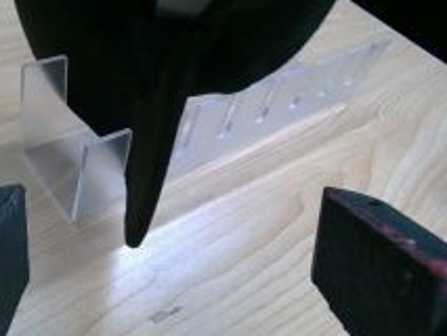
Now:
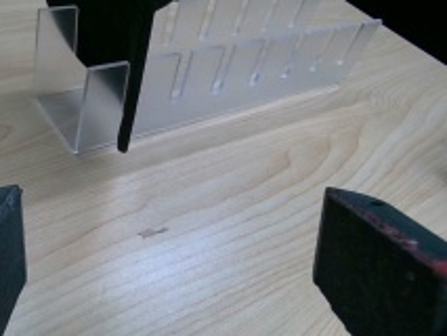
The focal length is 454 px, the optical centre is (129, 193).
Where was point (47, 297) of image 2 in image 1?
out of view
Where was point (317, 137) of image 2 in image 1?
[329, 171]
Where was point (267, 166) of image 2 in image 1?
[280, 215]
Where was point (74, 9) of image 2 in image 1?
[63, 59]
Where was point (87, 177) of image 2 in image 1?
[87, 250]
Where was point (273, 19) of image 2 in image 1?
hidden
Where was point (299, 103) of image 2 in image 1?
[306, 130]
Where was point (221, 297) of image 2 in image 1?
out of view
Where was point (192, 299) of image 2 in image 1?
out of view
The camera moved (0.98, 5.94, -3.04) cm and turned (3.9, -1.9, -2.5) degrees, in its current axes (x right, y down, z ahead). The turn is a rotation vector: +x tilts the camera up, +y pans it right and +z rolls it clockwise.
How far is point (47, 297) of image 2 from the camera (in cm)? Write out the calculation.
Same point in image 1: out of view, so can't triangulate
Depth by eye ≈ 22.8 cm
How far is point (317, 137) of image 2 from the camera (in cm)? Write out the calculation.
Same point in image 1: (329, 171)
Lens distortion: small
Without the rotation = (329, 171) rotated by (-3.9, 1.9, 2.5) degrees = (347, 211)
Shift in y = 211 − 137 = 74 px
Pixels from centre = 211 − 193 = 18 px
Depth = (focal length × move down − pixels from centre × move ahead) ÷ shift = (454 × 5.94 − 18 × (-3.04)) ÷ 74 = (2696.76 − (-54.72)) ÷ 74 = 2751.48 ÷ 74 = 37.2 cm
